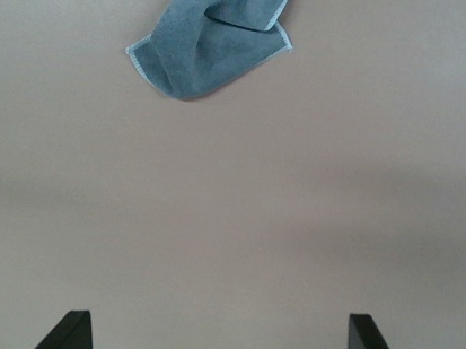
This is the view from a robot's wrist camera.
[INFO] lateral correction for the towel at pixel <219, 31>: left
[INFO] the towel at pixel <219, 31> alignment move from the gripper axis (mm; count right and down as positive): (-26, -174)
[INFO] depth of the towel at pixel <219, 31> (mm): 516
